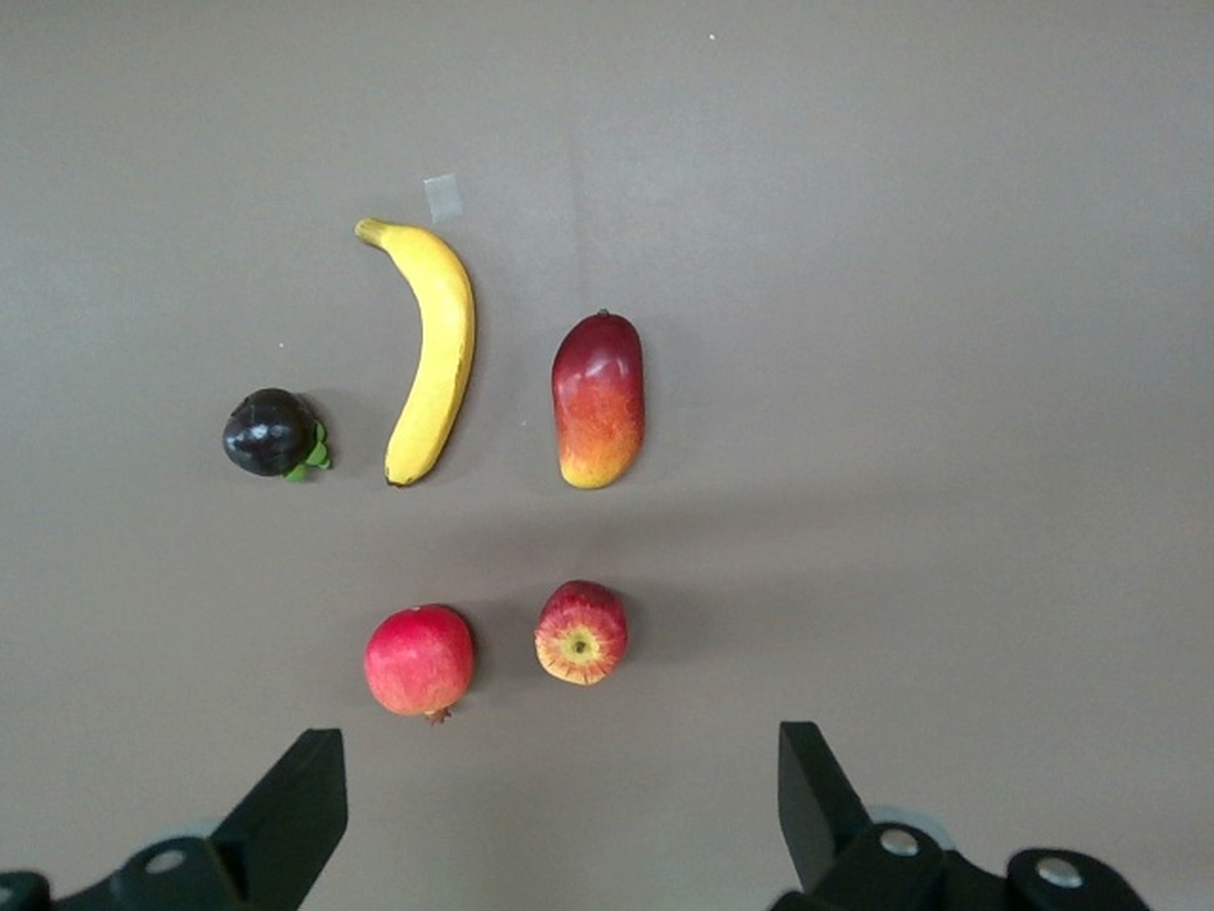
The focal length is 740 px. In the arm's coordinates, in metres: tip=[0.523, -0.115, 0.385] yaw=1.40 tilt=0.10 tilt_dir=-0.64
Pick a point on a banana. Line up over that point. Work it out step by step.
Banana: at (435, 348)
Spot straight below the gripper: (620, 465)
Error right in the picture ≈ -0.126 m
Error up in the picture ≈ 0.083 m
Picture right, in the arm's axes = (cos(yaw), sin(yaw)) = (cos(1.40), sin(1.40)) = (0.170, 0.985)
Picture up, in the arm's axes = (-sin(yaw), cos(yaw)) = (-0.985, 0.170)
Move = error right × picture right + error up × picture up = -0.126 × (0.170, 0.985) + 0.083 × (-0.985, 0.170) = (-0.103, -0.110) m
New position = tip + move = (0.523, -0.115) + (-0.103, -0.110) = (0.420, -0.225) m
Length of the move = √((-0.103)² + (-0.110)²) = 0.151 m
Already lined up (within 0.02 m)? 0.151 ≥ 0.02, so no
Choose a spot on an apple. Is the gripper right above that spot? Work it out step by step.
Apple: at (581, 632)
Spot straight below the gripper: (620, 465)
Error right in the picture ≈ -0.029 m
Error up in the picture ≈ -0.116 m
Picture right, in the arm's axes = (cos(yaw), sin(yaw)) = (cos(1.40), sin(1.40)) = (0.170, 0.985)
Picture up, in the arm's axes = (-sin(yaw), cos(yaw)) = (-0.985, 0.170)
Move = error right × picture right + error up × picture up = -0.029 × (0.170, 0.985) + (-0.116) × (-0.985, 0.170) = (0.109, -0.048) m
New position = tip + move = (0.523, -0.115) + (0.109, -0.048) = (0.632, -0.163) m
Length of the move = √(0.109² + (-0.048)²) = 0.119 m
Lined up (within 0.02 m)? 0.119 ≥ 0.02, so no
